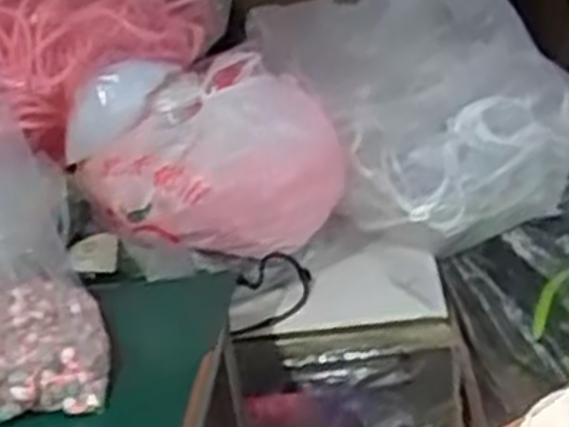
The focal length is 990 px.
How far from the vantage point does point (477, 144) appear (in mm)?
999

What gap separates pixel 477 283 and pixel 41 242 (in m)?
0.424

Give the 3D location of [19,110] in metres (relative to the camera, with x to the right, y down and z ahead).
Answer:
(-0.263, -0.102, 0.963)

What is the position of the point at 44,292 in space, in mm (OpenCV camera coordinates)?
(-187, 62, 764)

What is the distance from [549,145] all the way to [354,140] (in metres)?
0.198

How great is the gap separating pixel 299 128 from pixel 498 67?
0.839ft

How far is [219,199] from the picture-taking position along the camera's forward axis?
35.70 inches

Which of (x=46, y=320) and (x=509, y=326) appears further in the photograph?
(x=509, y=326)

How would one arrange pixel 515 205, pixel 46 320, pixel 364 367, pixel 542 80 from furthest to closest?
1. pixel 542 80
2. pixel 515 205
3. pixel 364 367
4. pixel 46 320

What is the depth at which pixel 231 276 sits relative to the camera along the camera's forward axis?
912mm

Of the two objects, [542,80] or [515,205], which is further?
[542,80]

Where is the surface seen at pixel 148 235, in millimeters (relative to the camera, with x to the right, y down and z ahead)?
(-125, 20, 910)

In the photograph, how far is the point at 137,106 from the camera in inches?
37.92

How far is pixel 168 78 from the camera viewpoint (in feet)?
3.259

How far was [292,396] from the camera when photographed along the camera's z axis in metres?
0.923

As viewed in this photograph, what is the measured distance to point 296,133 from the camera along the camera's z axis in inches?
38.24

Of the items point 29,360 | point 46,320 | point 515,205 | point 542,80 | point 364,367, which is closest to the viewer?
point 29,360

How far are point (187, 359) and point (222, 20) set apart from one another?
0.495m

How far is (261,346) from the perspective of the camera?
3.007 feet

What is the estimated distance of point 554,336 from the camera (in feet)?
3.201

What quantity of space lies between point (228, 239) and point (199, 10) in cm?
34.9

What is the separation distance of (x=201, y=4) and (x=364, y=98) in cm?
24.1

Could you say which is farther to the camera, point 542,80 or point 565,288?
point 542,80
